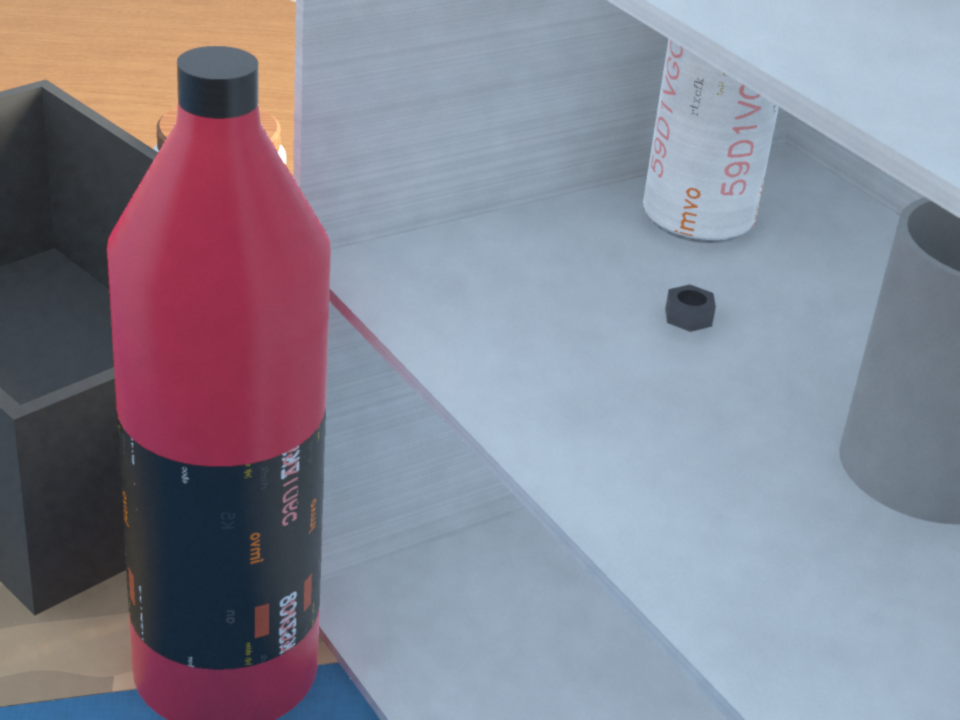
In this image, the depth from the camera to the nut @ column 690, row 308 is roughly 66 cm.
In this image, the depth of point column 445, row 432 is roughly 80 cm.
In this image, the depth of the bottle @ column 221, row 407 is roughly 63 cm.
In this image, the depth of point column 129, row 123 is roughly 311 cm.
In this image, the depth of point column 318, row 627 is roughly 75 cm.
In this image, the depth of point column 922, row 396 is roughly 55 cm.
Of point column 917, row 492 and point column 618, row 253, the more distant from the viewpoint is point column 618, row 253.
